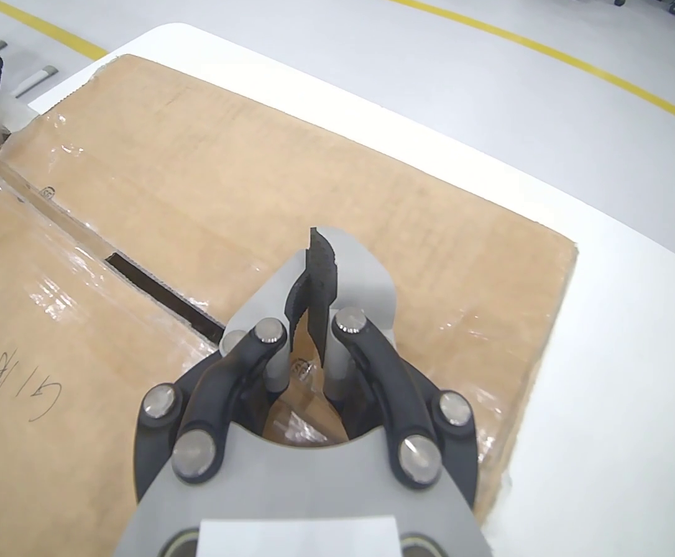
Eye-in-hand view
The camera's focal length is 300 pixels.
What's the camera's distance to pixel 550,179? 115.8 cm
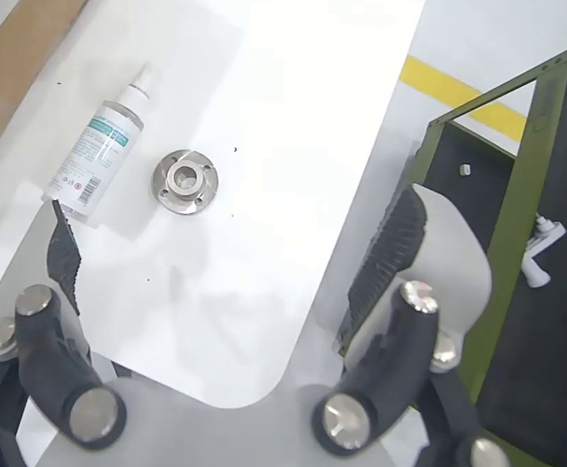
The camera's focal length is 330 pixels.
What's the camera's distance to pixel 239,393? 29.0 cm
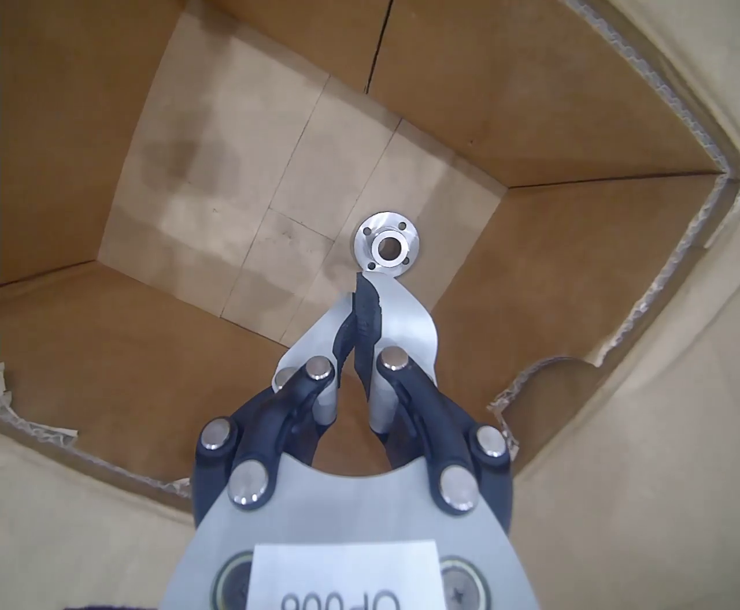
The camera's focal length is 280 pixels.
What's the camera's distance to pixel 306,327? 26.0 cm
